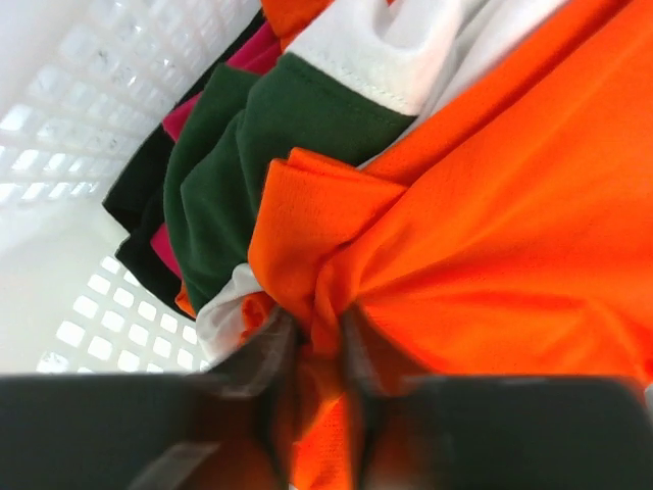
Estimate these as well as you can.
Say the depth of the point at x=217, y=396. about 0.040 meters
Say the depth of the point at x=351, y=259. about 0.111 meters
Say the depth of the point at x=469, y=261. about 0.128 meters
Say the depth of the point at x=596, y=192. about 0.129 meters
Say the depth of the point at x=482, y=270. about 0.129 meters
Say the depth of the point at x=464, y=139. about 0.113 meters
